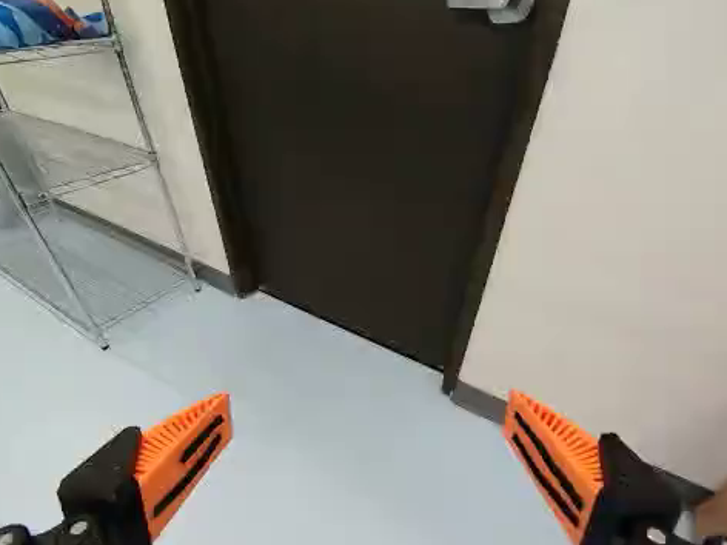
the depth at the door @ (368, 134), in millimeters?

976 millimeters.

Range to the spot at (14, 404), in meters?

1.100 meters.

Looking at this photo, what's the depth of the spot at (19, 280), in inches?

62.7 inches.

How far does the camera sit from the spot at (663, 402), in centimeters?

81.4 centimeters.

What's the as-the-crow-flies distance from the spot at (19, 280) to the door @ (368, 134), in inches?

66.9 inches.

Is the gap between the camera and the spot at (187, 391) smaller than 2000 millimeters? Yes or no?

Yes.

